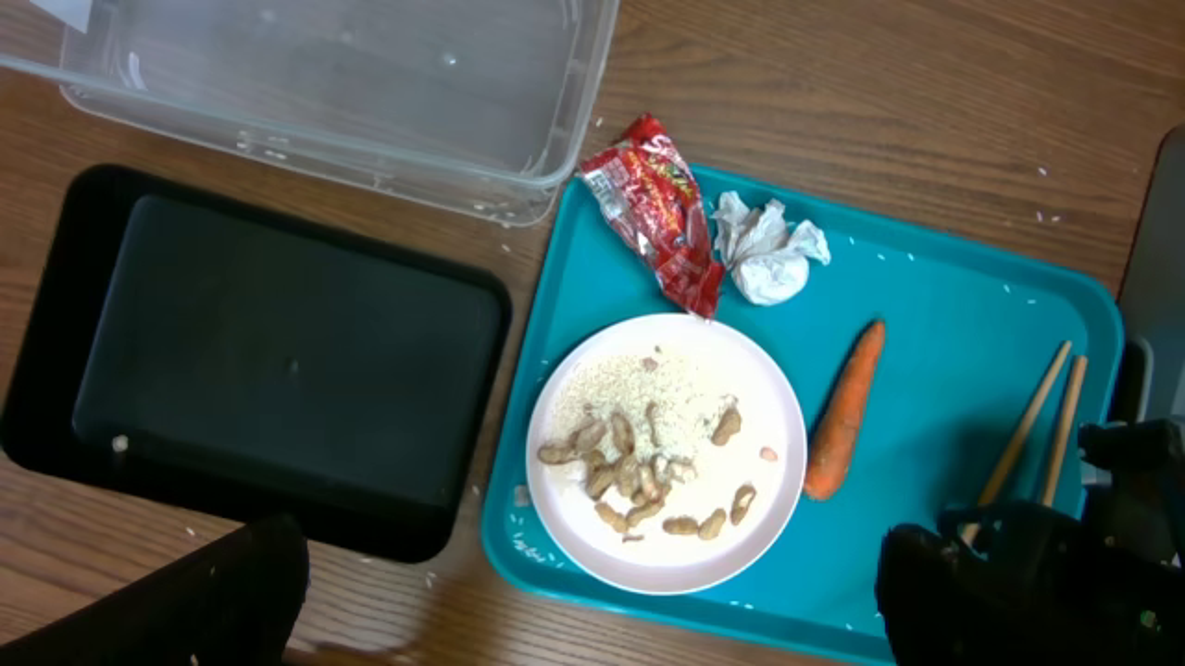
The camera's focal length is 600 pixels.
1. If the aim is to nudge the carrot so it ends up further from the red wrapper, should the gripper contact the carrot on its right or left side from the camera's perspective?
Left.
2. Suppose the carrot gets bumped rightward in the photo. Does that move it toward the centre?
No.
